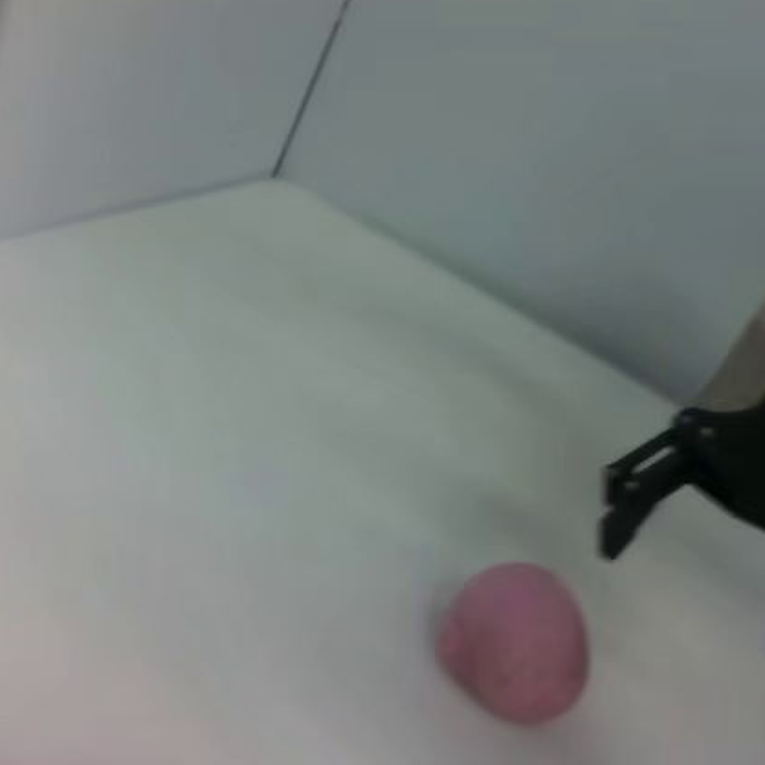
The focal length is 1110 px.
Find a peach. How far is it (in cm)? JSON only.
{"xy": [518, 641], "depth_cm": 45.8}
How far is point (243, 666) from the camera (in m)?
0.45
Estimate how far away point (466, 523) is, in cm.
60.2
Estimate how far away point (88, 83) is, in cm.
65.8
